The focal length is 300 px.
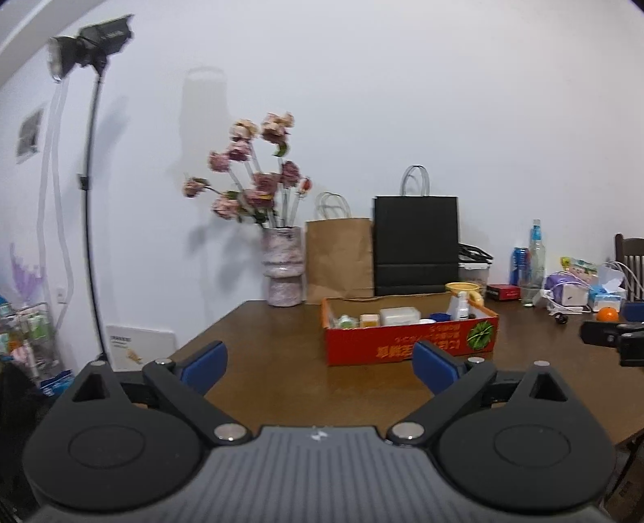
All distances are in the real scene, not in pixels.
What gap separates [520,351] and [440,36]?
3.647 ft

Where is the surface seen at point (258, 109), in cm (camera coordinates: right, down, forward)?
(-22.7, -54.8, 97.7)

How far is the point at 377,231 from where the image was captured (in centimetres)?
87.7

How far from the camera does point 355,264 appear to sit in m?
0.924

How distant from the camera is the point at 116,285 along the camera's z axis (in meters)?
1.126

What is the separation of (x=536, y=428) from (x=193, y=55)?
55.97 inches

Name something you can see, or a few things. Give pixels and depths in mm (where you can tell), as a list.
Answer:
- red cardboard box (407, 349)
- brown table (290, 387): 437 mm

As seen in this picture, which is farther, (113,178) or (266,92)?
(113,178)

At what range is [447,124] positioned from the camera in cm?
90.9

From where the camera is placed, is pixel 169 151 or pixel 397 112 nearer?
pixel 397 112

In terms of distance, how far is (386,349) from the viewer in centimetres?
49.9

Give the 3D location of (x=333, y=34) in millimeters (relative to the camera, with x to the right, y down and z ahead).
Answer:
(45, -858, 912)

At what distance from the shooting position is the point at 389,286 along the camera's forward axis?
2.891 ft

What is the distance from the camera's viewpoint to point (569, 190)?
86.5 cm

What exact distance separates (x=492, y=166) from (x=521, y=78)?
44.2 centimetres

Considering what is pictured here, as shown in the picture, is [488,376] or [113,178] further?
[113,178]

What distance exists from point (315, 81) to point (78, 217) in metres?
1.246

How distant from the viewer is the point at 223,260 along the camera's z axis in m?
1.055
